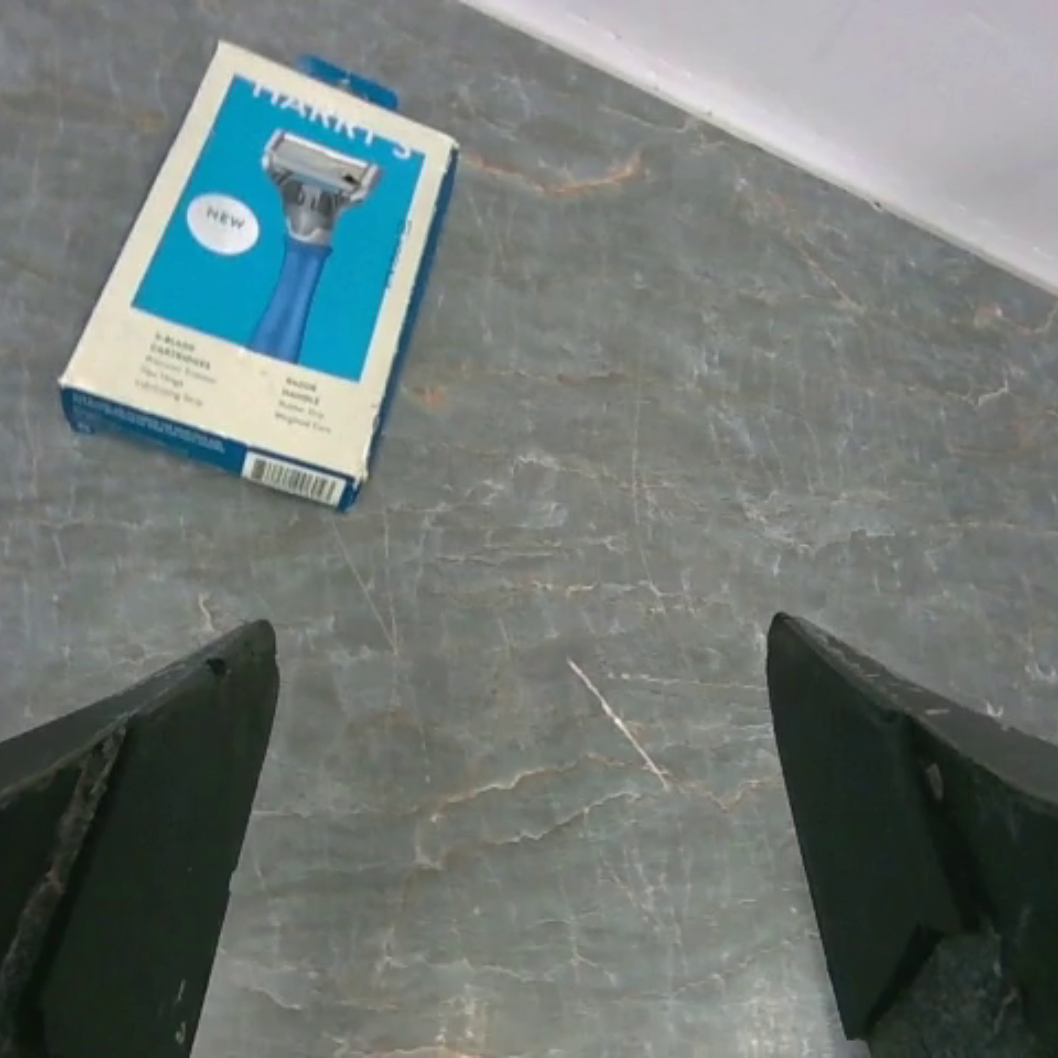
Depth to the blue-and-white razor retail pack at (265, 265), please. 36 centimeters
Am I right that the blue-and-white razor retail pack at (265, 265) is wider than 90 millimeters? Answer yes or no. yes
